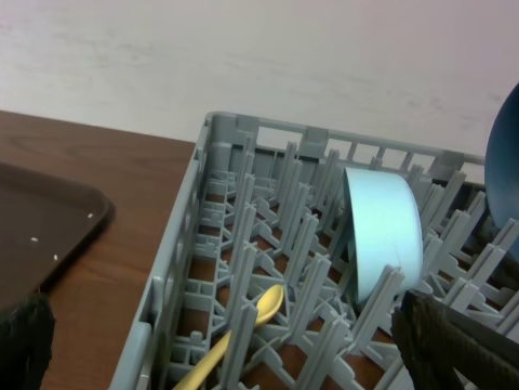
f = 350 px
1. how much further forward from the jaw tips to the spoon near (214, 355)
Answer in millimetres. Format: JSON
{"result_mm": 98}
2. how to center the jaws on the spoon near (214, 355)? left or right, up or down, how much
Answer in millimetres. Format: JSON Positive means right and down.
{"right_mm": -3, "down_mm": 127}
